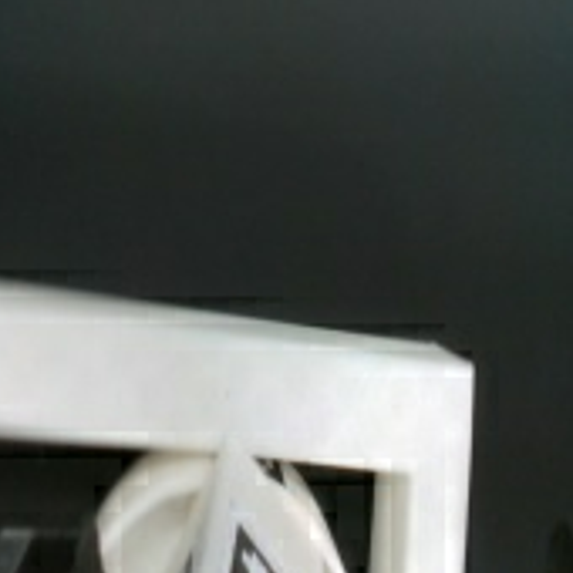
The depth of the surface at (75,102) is 171 millimeters.
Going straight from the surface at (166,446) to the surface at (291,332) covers 41 millimeters.
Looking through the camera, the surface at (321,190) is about 187 millimeters away.
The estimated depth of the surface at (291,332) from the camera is 163 millimeters.
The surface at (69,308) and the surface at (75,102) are 45 millimeters apart.
